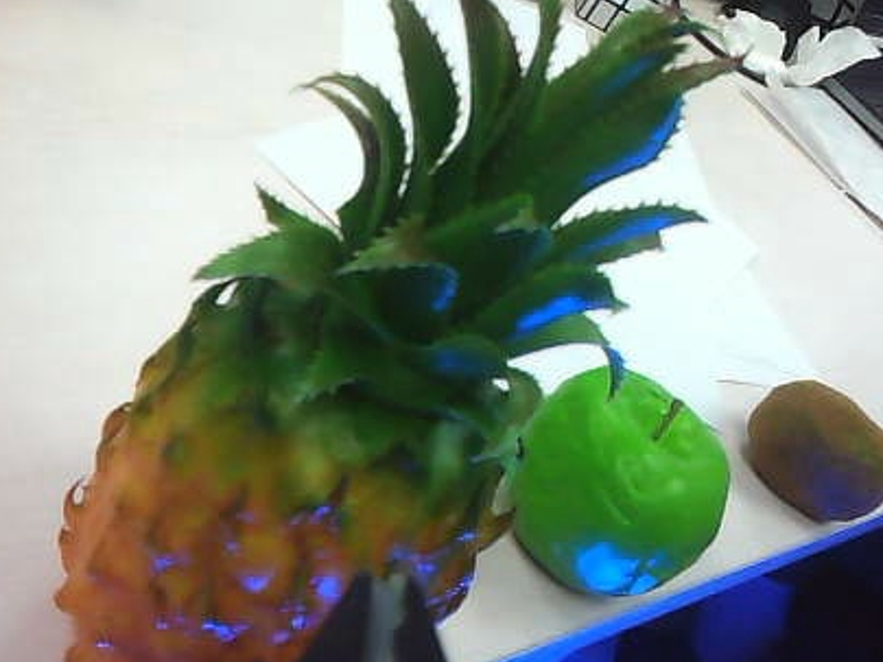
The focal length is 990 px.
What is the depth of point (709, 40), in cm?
95.7
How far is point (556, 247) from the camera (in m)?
0.209
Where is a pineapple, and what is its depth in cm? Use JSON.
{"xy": [276, 542], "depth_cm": 20.9}
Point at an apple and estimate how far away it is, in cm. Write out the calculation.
Position in the image: (624, 486)
Edges: (541, 569), (687, 407)
Size in pixels = √((687 - 541)² + (569 - 407)²) = 218 px
True size ≈ 8.0 cm
Depth = focal length × true size / size in pixels = 990 × 8.0 / 218 = 36.3 cm
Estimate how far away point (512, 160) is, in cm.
20.1
